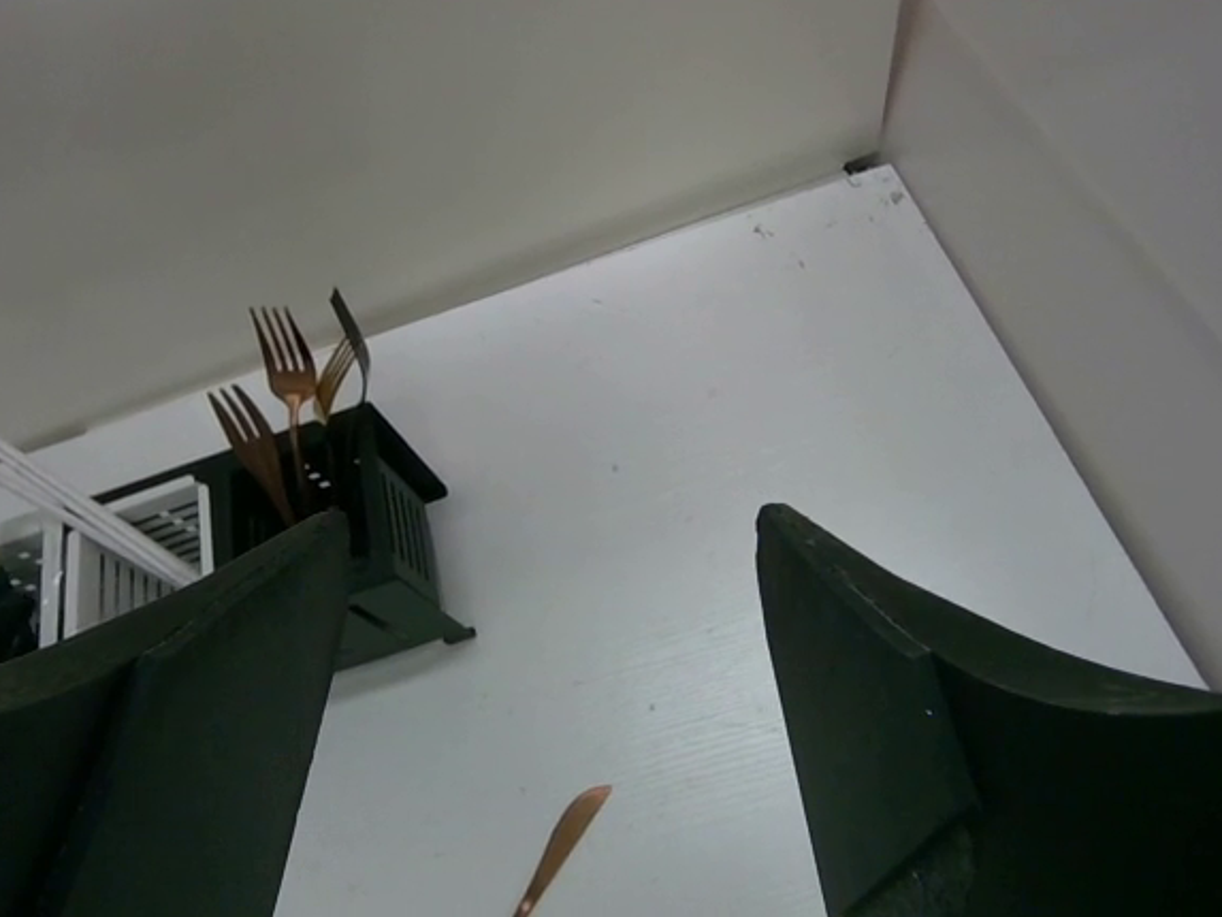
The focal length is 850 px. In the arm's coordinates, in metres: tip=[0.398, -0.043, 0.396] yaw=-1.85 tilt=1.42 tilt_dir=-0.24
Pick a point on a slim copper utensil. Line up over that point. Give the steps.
Slim copper utensil: pixel (574, 817)
Spot straight below the gripper: (713, 789)
Gap right in the picture: about -0.077 m
Gap up in the picture: about -0.013 m
Picture right, in the arm's axes = (cos(yaw), sin(yaw)) = (cos(-1.85), sin(-1.85)) = (-0.276, -0.961)
Picture up, in the arm's axes = (-sin(yaw), cos(yaw)) = (0.961, -0.276)
Move = gap right * picture right + gap up * picture up = -0.077 * (-0.276, -0.961) + (-0.013) * (0.961, -0.276) = (0.009, 0.078) m
Goal = tip + move = (0.398, -0.043) + (0.009, 0.078) = (0.407, 0.035) m
Length of the move = sqrt(0.009^2 + 0.078^2) = 0.079 m
Lined up before moving (within 0.02 m)? 0.079 >= 0.02, so no
